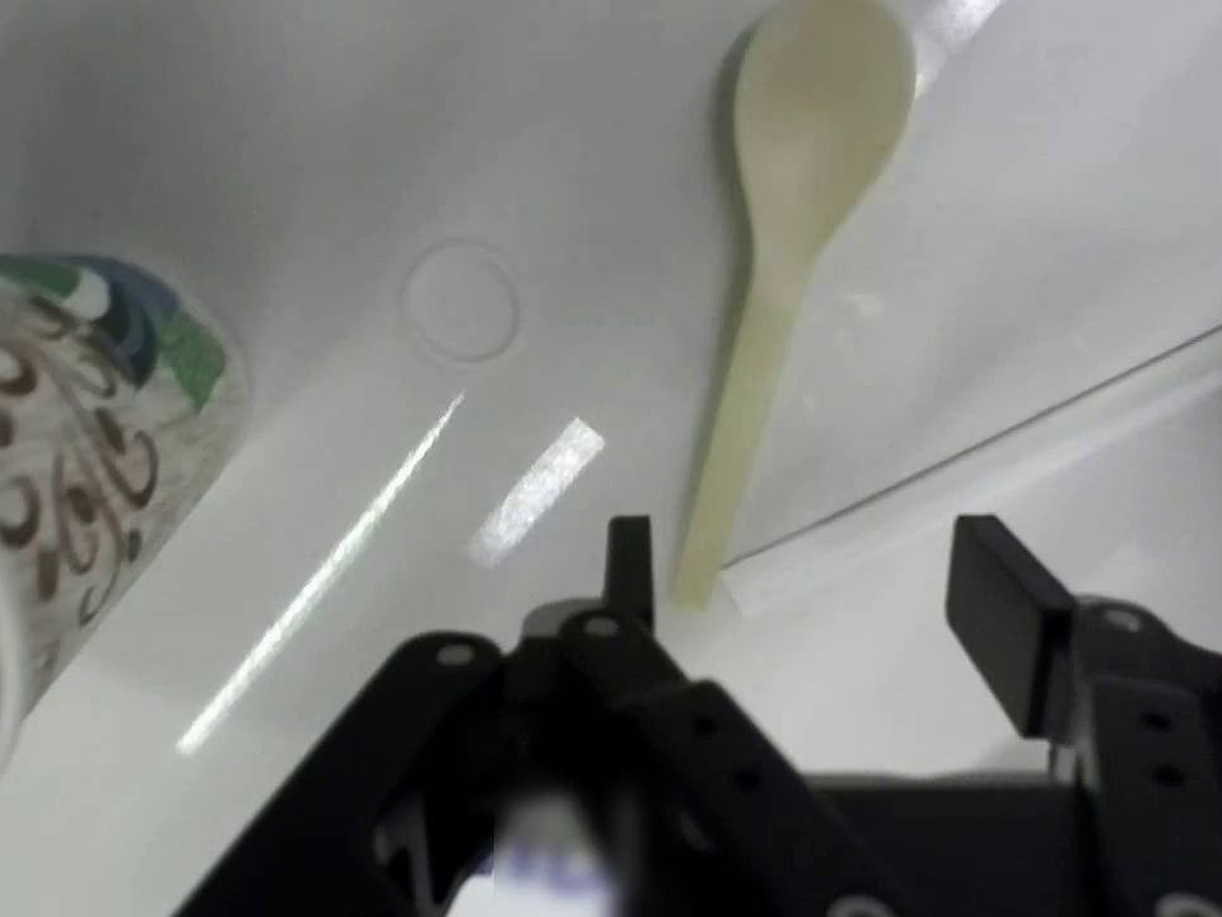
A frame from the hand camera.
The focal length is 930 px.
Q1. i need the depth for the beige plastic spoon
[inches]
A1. 8 inches

